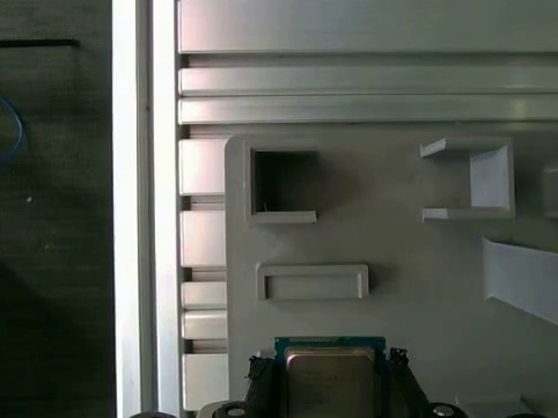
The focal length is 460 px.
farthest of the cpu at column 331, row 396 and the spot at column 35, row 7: The spot at column 35, row 7
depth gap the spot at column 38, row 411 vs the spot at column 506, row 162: 36 in
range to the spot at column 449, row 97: 10 in
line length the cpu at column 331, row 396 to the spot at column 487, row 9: 9 in
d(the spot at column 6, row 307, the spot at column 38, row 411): 10 in
